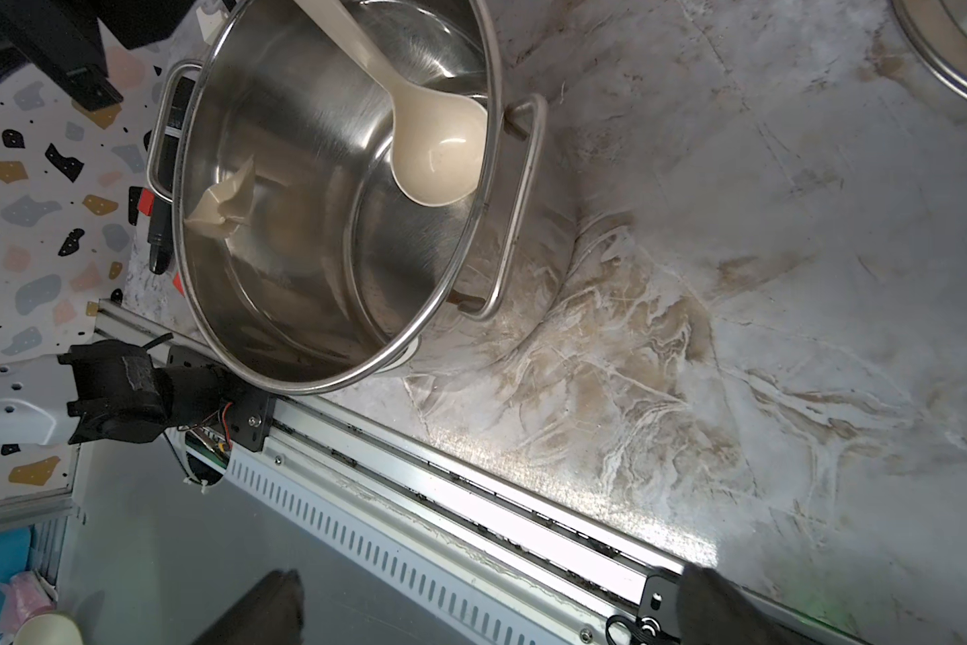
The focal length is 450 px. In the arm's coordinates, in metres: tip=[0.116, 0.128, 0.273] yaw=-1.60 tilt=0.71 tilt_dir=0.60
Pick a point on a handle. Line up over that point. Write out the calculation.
Handle: at (536, 105)
Going straight down, the gripper lands at: (660, 441)
Error right in the image ≈ -0.023 m
Error up in the image ≈ 0.150 m
Image right, in the arm's axes = (cos(yaw), sin(yaw)) = (cos(-1.60), sin(-1.60)) = (-0.029, -1.000)
Image up, in the arm's axes = (-sin(yaw), cos(yaw)) = (1.000, -0.029)
Move = error right × image right + error up × image up = -0.023 × (-0.029, -1.000) + 0.150 × (1.000, -0.029) = (0.151, 0.019) m
New position = tip + move = (0.116, 0.128) + (0.151, 0.019) = (0.267, 0.147) m
Distance to move = √(0.151² + 0.019²) = 0.152 m
Lined up before the move (within 0.02 m)? 0.152 ≥ 0.02, so no
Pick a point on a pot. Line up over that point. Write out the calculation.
Pot: at (353, 282)
Going straight down, the gripper lands at: (660, 441)
Error right in the image ≈ -0.279 m
Error up in the image ≈ 0.130 m
Image right, in the arm's axes = (cos(yaw), sin(yaw)) = (cos(-1.60), sin(-1.60)) = (-0.029, -1.000)
Image up, in the arm's axes = (-sin(yaw), cos(yaw)) = (1.000, -0.029)
Move = error right × image right + error up × image up = -0.279 × (-0.029, -1.000) + 0.130 × (1.000, -0.029) = (0.138, 0.275) m
New position = tip + move = (0.116, 0.128) + (0.138, 0.275) = (0.254, 0.403) m
Distance to move = √(0.138² + 0.275²) = 0.308 m
Lined up before the move (within 0.02 m)? 0.308 ≥ 0.02, so no
